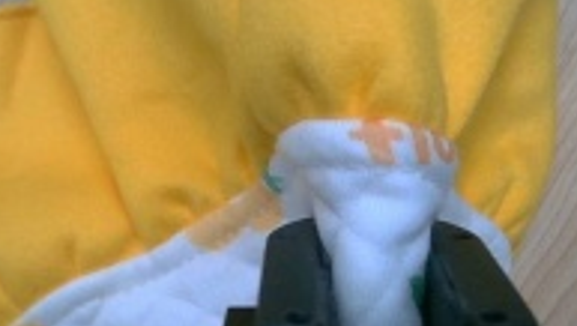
Judging from the image, how far is the cloth seen at 381,249 from the point at 186,171? (in mm)
Approx. 61 millimeters
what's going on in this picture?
a black gripper is pinching a fold of white fabric with orange and green markings, with bright yellow fabric bunched up behind it and a bit of wood-look surface showing at the right.
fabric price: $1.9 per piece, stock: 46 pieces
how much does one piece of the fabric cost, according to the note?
$1.9
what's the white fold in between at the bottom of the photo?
the two black gripper fingers
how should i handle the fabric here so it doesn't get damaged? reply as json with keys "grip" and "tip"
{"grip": "gentle but firm pinch on a fold", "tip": "lift slowly and avoid yanking so the fabric doesn't stretch or snag"}
